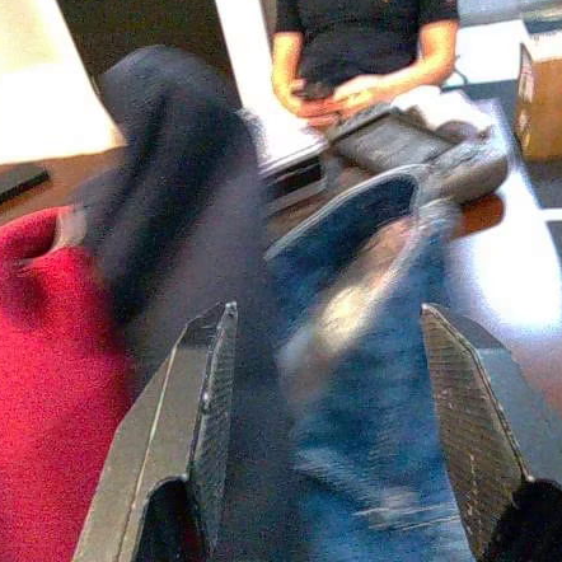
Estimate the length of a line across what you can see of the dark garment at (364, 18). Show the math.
True size ≈ 42.1 cm
Endpoints: (277, 18), (457, 18)
Size in pixels = 457 - 277 = 180 px
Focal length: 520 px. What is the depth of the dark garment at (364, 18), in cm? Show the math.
Distance from the camera = focal length · true size / size in pixels = 520 · 42.1 / 180 = 121.6 cm
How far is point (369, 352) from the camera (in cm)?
21.5
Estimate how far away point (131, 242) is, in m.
0.153
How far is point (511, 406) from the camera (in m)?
0.075
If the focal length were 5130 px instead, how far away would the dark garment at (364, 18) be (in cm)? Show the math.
Distance from the camera = focal length · true size / size in pixels = 5130 · 42.1 / 180 = 1199.8 cm
